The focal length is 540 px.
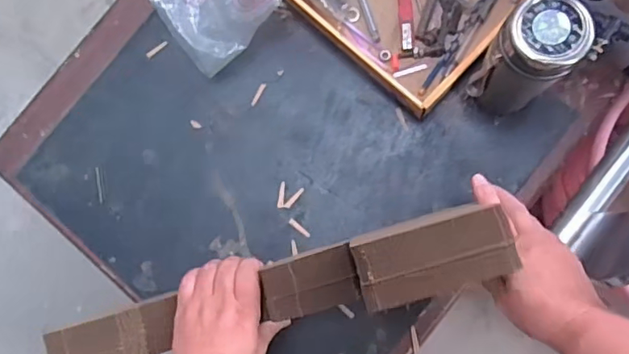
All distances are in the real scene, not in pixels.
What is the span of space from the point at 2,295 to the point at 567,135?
1.156 m

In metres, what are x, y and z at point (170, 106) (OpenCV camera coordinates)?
(-0.187, -0.093, 0.692)

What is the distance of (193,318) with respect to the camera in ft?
1.552

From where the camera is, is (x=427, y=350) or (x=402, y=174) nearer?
(x=402, y=174)

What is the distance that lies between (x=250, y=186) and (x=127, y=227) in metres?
0.167

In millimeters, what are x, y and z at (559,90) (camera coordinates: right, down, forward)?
(283, -101, 621)

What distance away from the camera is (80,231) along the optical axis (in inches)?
27.53

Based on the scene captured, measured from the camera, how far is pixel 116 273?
26.91 inches

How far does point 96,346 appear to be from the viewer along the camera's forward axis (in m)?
0.482

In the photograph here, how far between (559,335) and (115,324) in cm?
36.7

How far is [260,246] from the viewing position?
657 mm

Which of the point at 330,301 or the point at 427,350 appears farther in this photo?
the point at 427,350

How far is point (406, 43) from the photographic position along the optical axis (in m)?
0.642

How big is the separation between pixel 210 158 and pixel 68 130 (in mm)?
204

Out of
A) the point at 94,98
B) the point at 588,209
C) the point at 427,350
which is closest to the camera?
the point at 588,209

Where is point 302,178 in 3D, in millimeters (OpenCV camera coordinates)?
(-14, 1, 654)

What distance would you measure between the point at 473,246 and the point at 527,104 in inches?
11.93

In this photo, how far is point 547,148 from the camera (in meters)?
0.622

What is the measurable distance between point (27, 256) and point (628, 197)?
122.0 cm

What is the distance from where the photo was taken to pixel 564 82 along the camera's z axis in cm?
62.2

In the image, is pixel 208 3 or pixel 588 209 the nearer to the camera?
pixel 588 209

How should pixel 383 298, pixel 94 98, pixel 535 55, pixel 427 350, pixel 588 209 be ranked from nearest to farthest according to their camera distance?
pixel 383 298, pixel 535 55, pixel 588 209, pixel 94 98, pixel 427 350

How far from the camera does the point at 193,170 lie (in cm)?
67.7
